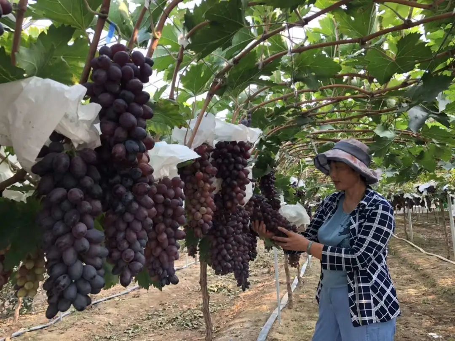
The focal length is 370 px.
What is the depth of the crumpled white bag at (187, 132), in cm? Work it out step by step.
Edges: (172, 130), (214, 130)
Physical size ≈ 16.8 cm
Size in the image = 214 - 172 = 42 px
Distance from the camera = focal length * physical size / size in the image = 370 * 16.8 / 42 = 148.0 cm
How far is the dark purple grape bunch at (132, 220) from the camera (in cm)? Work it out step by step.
Edges: (141, 155), (125, 286)
Physical size ≈ 27.4 cm
Size in the image = sqrt((141 - 125)^2 + (286 - 155)^2) = 132 px
Distance from the camera = focal length * physical size / size in the image = 370 * 27.4 / 132 = 76.8 cm
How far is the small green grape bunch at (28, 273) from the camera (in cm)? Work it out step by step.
Edges: (42, 251), (18, 297)
Physical size ≈ 13.9 cm
Size in the image = sqrt((42 - 18)^2 + (297 - 251)^2) = 52 px
Distance from the camera = focal length * physical size / size in the image = 370 * 13.9 / 52 = 98.9 cm
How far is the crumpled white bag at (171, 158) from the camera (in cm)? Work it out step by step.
Edges: (149, 156), (199, 156)
Physical size ≈ 14.5 cm
Size in the image = 199 - 149 = 50 px
Distance from the camera = focal length * physical size / size in the image = 370 * 14.5 / 50 = 107.3 cm
